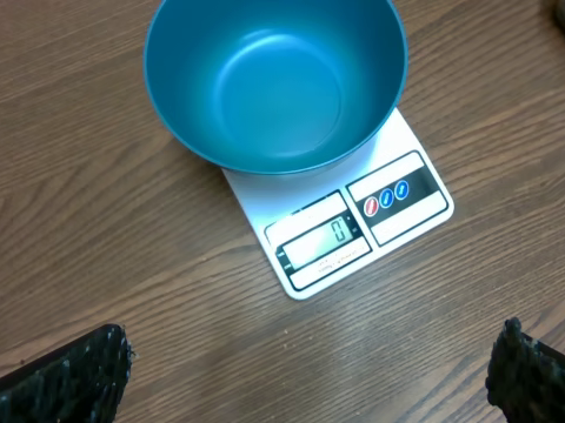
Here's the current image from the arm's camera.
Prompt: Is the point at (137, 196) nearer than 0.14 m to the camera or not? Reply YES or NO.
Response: NO

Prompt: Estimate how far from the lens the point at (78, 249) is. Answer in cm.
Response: 32.6 cm

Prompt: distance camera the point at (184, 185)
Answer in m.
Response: 0.334 m

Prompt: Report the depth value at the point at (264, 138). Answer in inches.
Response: 11.8 in

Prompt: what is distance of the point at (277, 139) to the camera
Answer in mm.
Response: 300 mm

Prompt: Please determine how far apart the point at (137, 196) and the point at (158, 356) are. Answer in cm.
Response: 13.1 cm

